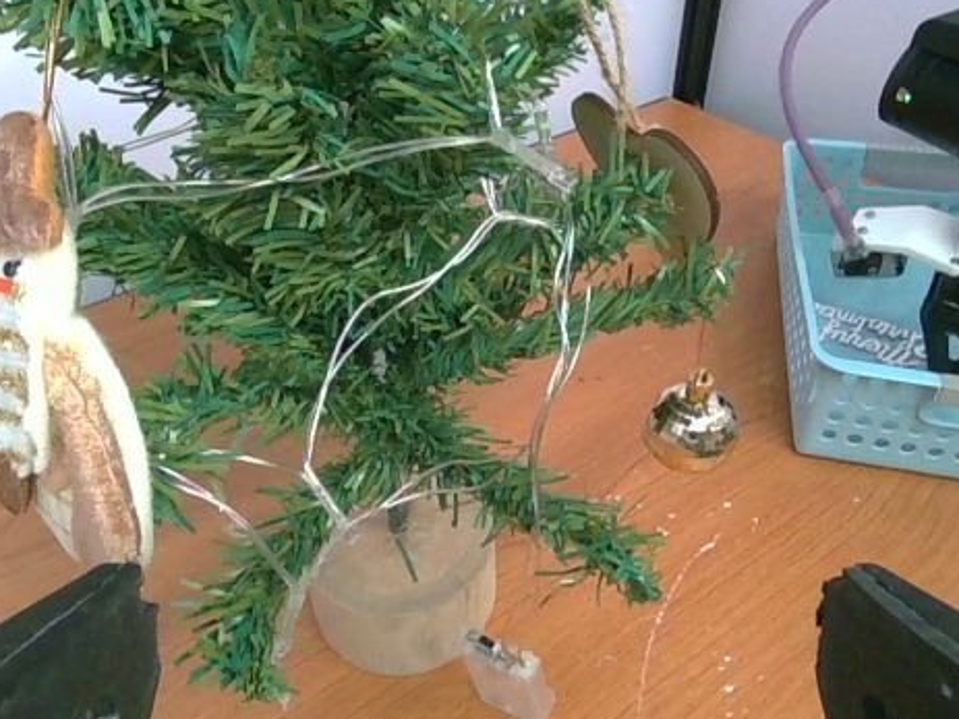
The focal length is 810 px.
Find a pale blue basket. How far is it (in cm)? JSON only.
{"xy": [881, 411], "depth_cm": 45.1}
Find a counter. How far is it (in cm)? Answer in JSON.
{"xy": [734, 670], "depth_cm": 38.7}
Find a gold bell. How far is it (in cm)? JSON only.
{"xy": [690, 423], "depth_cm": 32.3}
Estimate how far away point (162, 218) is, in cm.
24.8
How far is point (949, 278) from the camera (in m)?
0.462
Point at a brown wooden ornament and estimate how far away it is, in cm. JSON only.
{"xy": [655, 164], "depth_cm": 26.3}
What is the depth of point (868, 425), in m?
0.462
